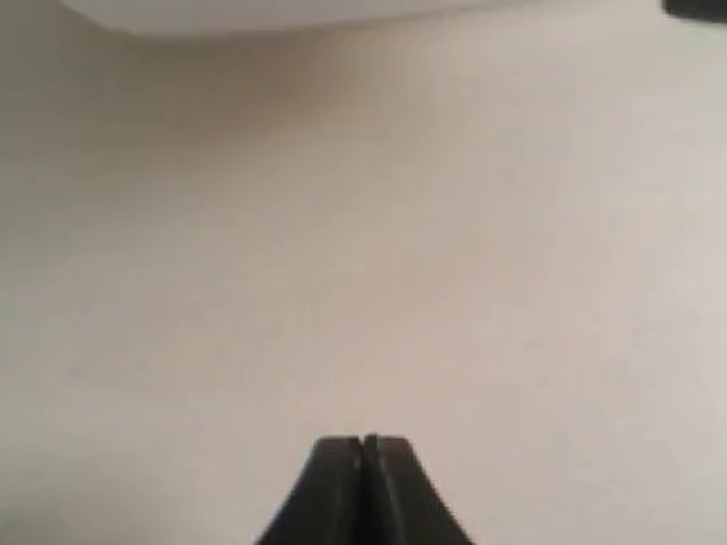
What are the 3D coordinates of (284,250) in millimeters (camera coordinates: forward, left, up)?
(157, 15, 4)

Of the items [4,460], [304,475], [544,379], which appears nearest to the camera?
[304,475]

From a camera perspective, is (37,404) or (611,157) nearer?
(37,404)

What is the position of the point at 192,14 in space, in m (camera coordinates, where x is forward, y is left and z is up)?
(0.162, 0.034, 0.051)

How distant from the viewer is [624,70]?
18.1 cm

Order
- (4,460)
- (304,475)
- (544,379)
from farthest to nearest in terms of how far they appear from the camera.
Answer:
1. (544,379)
2. (4,460)
3. (304,475)

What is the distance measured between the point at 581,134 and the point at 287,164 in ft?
0.209

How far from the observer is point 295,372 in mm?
153

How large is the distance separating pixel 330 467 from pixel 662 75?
12.7 centimetres

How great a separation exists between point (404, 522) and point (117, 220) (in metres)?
0.087

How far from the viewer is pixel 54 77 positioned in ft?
0.504

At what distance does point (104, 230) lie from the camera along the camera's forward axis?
15.0cm

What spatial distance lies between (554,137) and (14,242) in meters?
0.109

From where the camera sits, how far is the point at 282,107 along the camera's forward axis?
0.162m

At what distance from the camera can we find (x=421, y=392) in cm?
15.8

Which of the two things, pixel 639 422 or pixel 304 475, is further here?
pixel 639 422

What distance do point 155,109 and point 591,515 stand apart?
11.5cm

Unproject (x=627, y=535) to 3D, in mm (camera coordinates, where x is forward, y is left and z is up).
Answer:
(161, -52, -51)

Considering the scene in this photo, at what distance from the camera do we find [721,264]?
0.583 ft

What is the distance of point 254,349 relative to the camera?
0.499ft

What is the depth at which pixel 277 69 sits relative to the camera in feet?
0.538

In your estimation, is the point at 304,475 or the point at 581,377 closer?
the point at 304,475

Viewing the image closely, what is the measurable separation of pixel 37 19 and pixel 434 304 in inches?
3.64
